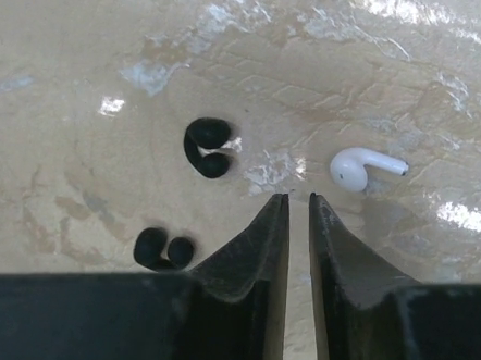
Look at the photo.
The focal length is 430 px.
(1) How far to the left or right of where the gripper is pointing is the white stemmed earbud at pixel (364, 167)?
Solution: Right by 2.8 cm.
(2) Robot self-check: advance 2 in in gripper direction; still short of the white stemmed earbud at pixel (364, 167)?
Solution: No.
